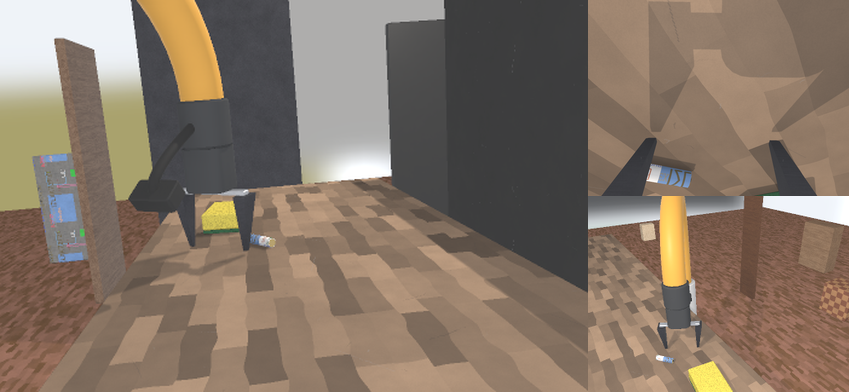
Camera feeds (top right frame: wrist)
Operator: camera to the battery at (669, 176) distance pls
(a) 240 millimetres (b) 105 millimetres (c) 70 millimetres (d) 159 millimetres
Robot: d
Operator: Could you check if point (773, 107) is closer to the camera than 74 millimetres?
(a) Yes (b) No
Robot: b
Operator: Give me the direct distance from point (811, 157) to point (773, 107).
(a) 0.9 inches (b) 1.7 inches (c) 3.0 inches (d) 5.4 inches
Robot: c
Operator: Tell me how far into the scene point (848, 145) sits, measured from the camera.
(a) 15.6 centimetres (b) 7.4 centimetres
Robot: a
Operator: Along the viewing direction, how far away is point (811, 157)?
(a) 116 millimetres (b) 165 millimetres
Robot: b
